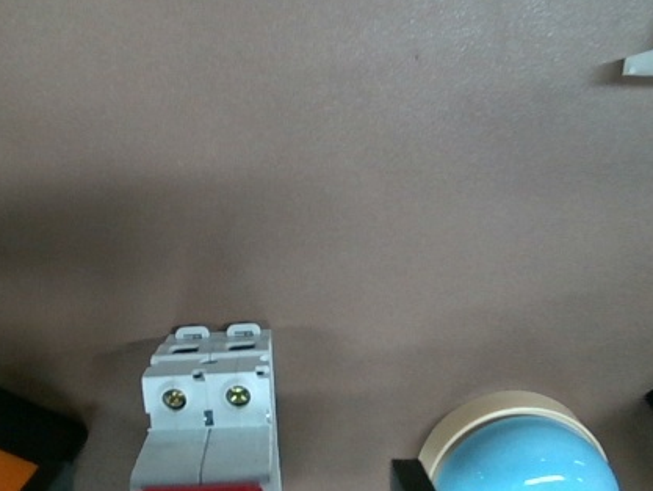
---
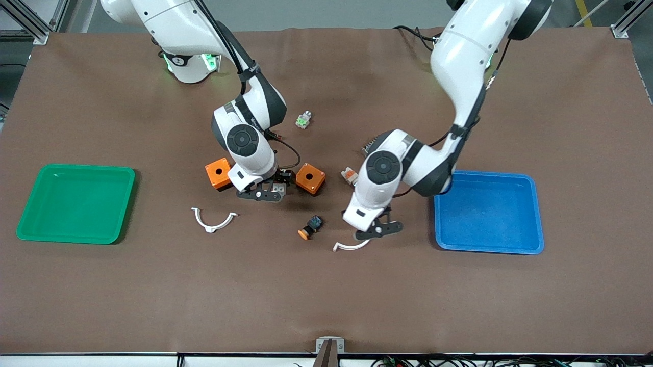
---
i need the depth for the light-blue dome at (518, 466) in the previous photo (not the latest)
19 centimeters
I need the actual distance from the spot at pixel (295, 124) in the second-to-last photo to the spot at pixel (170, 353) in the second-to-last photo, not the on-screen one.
8 centimeters
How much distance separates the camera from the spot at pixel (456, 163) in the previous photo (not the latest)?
20 centimeters
